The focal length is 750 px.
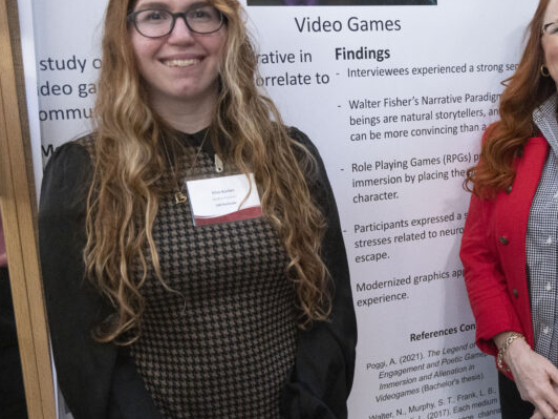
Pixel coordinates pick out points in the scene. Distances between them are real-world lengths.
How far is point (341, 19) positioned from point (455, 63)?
332 mm

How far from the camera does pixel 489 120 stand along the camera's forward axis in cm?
196

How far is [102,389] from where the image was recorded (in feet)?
4.18

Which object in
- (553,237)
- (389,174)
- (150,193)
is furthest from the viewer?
(389,174)

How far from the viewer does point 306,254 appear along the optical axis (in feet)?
4.50

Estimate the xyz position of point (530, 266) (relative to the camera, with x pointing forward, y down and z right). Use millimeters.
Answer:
(1626, 126, 560)

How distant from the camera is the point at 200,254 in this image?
51.2 inches

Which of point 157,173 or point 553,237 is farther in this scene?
point 553,237

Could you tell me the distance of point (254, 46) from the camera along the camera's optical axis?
171cm

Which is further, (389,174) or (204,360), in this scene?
(389,174)

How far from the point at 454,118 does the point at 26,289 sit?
1.09 m

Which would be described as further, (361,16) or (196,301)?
(361,16)

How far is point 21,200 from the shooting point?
161 centimetres

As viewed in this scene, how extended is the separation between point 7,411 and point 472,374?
122 cm

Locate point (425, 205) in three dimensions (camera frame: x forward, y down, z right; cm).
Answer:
(192, -1, 38)

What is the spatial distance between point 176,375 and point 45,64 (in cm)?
69

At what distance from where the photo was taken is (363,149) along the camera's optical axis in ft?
6.05

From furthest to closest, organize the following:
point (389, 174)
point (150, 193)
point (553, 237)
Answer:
1. point (389, 174)
2. point (553, 237)
3. point (150, 193)

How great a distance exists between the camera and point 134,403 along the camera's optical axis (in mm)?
1292

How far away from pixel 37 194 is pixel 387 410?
1007mm

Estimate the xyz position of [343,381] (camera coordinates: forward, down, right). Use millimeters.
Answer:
(1433, 331, 124)

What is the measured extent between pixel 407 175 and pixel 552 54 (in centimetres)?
46

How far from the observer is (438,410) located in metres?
2.01
